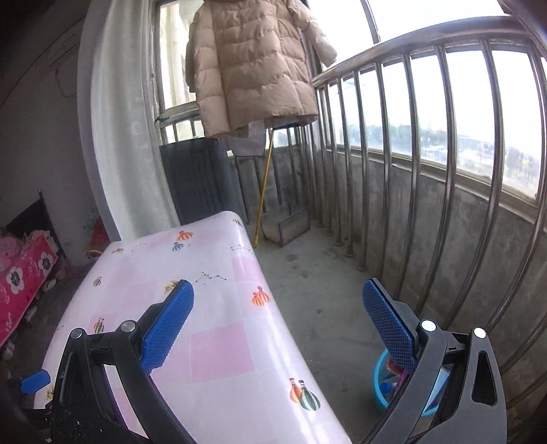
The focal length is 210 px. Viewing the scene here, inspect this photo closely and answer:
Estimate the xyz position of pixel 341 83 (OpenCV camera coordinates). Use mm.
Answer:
(297, -672, 788)

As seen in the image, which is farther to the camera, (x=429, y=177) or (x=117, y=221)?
(x=117, y=221)

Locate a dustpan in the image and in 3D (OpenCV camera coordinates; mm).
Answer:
(287, 225), at (64, -6, 1405)

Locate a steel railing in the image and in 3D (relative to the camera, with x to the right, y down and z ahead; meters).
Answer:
(415, 143), at (0.419, -0.254, 0.506)

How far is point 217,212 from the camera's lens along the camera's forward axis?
1165mm

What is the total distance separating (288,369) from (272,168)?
5.356 ft

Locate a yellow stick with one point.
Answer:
(264, 184)

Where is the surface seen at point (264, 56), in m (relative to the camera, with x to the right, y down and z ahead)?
(-0.054, -0.700, 0.654)

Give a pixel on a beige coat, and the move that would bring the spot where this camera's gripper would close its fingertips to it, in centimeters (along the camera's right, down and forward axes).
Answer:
(253,68), offset (-10.1, -67.9, 54.7)

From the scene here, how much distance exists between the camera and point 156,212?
38.51 inches

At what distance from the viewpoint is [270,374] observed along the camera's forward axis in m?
0.20

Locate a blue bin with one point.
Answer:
(379, 379)

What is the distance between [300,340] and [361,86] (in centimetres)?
105.0

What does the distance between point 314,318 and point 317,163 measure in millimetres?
1029

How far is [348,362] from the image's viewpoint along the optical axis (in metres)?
0.59

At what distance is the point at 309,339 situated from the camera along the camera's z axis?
2.356 ft

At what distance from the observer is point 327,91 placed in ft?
3.08

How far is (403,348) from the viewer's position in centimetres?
6.2

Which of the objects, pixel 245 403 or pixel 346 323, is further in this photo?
pixel 346 323

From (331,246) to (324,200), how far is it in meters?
0.33

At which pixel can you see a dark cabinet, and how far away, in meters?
(202,178), 1.073 meters

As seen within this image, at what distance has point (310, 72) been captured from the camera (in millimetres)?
863

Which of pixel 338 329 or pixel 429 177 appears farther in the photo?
pixel 338 329
